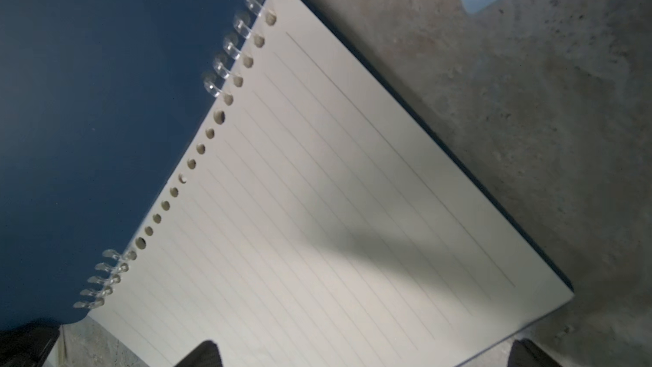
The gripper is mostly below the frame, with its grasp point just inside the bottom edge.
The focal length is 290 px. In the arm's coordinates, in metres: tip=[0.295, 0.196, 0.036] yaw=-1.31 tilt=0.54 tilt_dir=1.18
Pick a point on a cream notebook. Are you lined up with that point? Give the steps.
Cream notebook: pixel (330, 252)
Spot straight below the gripper: (390, 308)
Error right in the image: about -0.029 m
Error up in the image: about 0.019 m
Image right, in the arm's axes = (cos(yaw), sin(yaw)) = (cos(-1.31), sin(-1.31)) = (0.258, -0.966)
Image up, in the arm's axes = (-sin(yaw), cos(yaw)) = (0.966, 0.258)
Move = error right * image right + error up * image up = -0.029 * (0.258, -0.966) + 0.019 * (0.966, 0.258) = (0.011, 0.033) m
New position = tip + move = (0.295, 0.196) + (0.011, 0.033) = (0.306, 0.229) m
Distance to move = sqrt(0.011^2 + 0.033^2) = 0.035 m
Lined up (within 0.02 m)? 0.035 >= 0.02, so no
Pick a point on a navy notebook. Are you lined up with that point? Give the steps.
Navy notebook: pixel (81, 26)
Spot straight below the gripper: (390, 308)
Error right in the image: about -0.083 m
Error up in the image: about 0.098 m
Image right, in the arm's axes = (cos(yaw), sin(yaw)) = (cos(-1.31), sin(-1.31)) = (0.258, -0.966)
Image up, in the arm's axes = (-sin(yaw), cos(yaw)) = (0.966, 0.258)
Move = error right * image right + error up * image up = -0.083 * (0.258, -0.966) + 0.098 * (0.966, 0.258) = (0.073, 0.105) m
New position = tip + move = (0.295, 0.196) + (0.073, 0.105) = (0.368, 0.301) m
Distance to move = sqrt(0.073^2 + 0.105^2) = 0.128 m
Lined up (within 0.02 m)? 0.128 >= 0.02, so no
